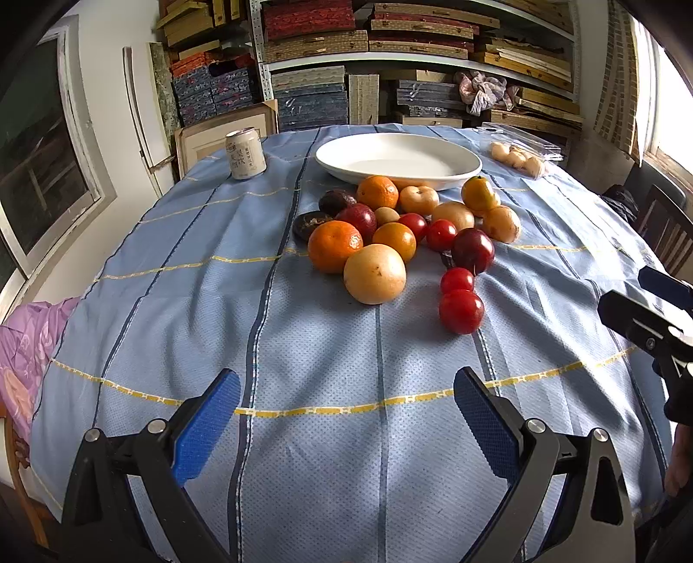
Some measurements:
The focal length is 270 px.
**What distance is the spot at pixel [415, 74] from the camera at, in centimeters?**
102.7 cm.

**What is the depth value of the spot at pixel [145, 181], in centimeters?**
106.1 cm.

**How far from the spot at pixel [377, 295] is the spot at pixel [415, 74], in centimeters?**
148.6 cm.

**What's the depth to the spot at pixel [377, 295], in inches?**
7.3 in.

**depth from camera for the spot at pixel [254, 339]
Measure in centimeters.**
18.8 cm.

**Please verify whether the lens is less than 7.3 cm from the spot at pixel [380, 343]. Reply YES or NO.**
NO.

